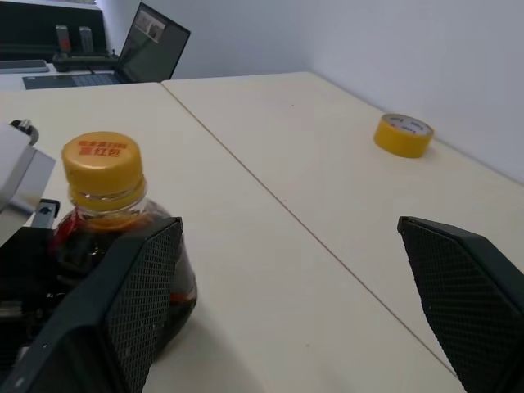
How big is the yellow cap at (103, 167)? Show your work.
Real size ≈ 3.3 cm
Edges: (96, 132), (112, 210)
Apparent size = √((112 - 96)² + (210 - 132)²) = 80 px
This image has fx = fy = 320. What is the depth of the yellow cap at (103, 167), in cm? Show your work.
Depth = focal length × real size / apparent size = 320 × 3.3 / 80 = 13.2 cm
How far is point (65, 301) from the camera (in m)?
0.06
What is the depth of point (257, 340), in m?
0.24
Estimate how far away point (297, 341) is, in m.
0.24
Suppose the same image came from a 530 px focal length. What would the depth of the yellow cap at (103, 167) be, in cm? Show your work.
Depth = focal length × real size / apparent size = 530 × 3.3 / 80 = 21.9 cm
